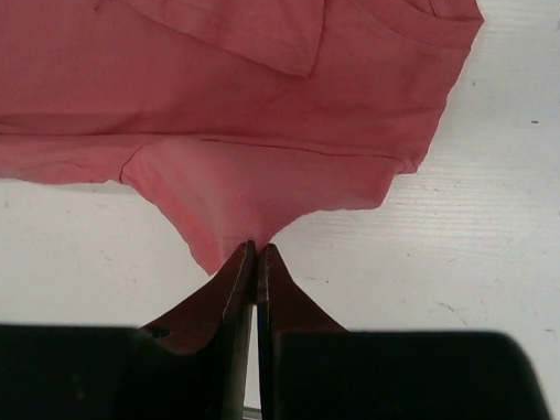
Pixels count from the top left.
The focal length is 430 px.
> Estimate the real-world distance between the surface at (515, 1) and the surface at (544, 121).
Roughly 8.5 centimetres.
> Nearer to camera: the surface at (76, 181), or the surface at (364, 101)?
The surface at (364, 101) is nearer the lens.
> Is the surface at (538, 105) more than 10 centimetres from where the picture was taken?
yep
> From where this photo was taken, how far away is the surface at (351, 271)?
About 37.3 centimetres.
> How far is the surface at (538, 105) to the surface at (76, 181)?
The distance is about 37.8 centimetres.
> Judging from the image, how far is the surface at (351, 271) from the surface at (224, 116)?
The distance is about 16.8 centimetres.
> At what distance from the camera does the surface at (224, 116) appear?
It's 33.9 centimetres away.
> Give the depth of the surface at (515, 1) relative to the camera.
Close to 28.3 centimetres.
